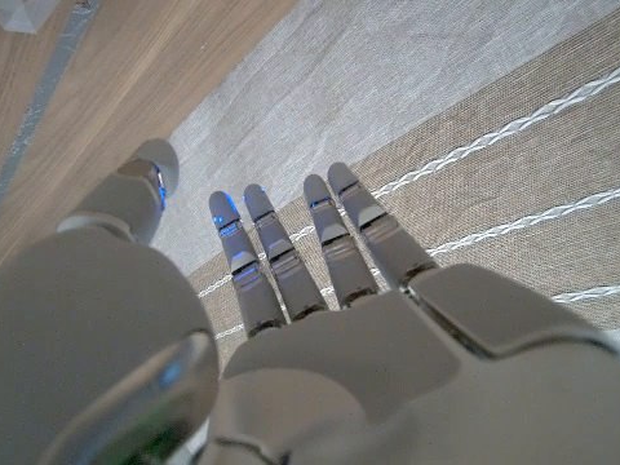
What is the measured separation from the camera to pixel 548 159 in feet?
1.196

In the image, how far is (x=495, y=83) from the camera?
13.99 inches

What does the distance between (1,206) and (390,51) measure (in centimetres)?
61.8

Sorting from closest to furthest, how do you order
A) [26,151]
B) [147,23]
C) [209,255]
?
[147,23]
[26,151]
[209,255]

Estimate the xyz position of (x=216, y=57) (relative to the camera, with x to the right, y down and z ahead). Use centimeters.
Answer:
(-13.8, -23.3, 40.8)

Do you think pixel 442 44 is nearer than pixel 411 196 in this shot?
Yes

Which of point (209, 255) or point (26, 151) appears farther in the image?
point (209, 255)

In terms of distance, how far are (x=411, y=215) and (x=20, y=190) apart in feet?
1.966

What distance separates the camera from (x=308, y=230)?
0.507 metres

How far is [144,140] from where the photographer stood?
0.503 m

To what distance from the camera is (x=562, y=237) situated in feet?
1.272

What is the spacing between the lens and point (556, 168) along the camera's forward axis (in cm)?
36.5

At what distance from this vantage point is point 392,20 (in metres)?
0.374

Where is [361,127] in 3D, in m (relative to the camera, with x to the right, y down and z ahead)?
(0.070, -0.138, 0.425)

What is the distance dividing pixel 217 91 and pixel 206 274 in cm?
36.1

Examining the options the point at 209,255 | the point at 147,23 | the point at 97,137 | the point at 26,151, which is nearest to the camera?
the point at 147,23

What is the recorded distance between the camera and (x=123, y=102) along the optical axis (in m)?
0.366

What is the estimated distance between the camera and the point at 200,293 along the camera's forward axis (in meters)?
0.670

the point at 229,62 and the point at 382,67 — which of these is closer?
the point at 382,67

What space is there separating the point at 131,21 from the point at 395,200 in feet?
1.233

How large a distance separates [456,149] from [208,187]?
0.427m

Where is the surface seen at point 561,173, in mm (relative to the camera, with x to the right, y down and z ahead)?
(282, -61, 366)

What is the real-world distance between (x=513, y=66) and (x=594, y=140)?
0.111m
